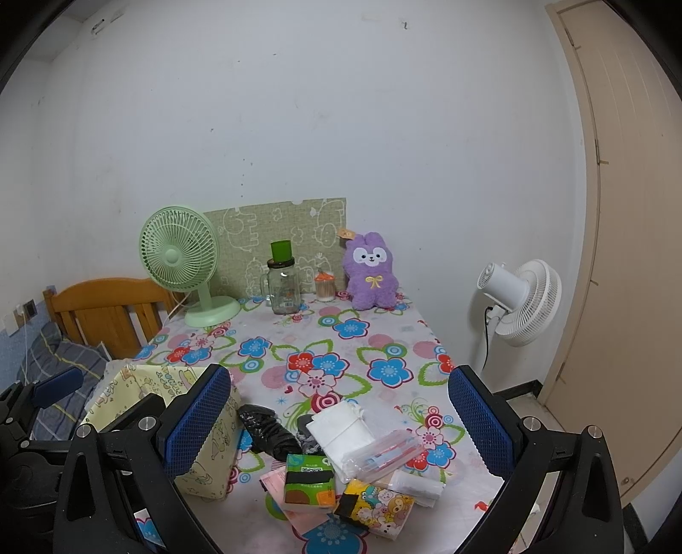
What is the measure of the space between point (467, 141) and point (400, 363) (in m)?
0.707

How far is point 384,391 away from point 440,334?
59.4 centimetres

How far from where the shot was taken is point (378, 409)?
363mm

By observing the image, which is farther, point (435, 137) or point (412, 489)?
point (435, 137)

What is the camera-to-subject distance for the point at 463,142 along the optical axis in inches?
26.14

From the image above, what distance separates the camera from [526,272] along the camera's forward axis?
68.7cm

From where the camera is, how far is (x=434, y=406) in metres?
0.355

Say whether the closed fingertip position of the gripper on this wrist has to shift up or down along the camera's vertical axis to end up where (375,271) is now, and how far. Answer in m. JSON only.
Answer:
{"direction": "up", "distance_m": 0.090}

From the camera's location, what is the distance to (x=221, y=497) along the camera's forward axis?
0.706ft

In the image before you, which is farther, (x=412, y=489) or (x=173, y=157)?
(x=173, y=157)

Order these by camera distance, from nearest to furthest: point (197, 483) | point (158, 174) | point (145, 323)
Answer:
point (197, 483)
point (158, 174)
point (145, 323)

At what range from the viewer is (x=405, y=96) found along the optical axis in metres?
0.607

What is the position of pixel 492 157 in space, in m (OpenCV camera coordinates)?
(0.513, -0.449, 0.681)

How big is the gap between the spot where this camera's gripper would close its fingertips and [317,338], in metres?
0.446

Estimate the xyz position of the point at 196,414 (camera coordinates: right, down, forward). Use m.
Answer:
(-0.050, 0.043, 0.075)

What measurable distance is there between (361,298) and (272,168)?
0.446 meters

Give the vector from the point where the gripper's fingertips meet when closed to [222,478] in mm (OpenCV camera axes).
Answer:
(-136, 181, 97)

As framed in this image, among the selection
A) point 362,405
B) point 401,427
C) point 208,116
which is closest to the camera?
point 401,427

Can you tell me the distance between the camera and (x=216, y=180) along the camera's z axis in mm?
671

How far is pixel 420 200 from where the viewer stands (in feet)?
2.407

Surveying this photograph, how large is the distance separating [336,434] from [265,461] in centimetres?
10.8

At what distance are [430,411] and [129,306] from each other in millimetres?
1033

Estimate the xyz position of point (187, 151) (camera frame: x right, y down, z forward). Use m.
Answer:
(-0.462, -0.430, 0.622)

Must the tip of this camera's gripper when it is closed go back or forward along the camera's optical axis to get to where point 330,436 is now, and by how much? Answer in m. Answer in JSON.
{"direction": "forward", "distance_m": 0.140}

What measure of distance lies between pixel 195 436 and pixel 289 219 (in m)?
0.719

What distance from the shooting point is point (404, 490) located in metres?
0.222

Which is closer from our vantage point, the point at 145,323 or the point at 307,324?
the point at 307,324
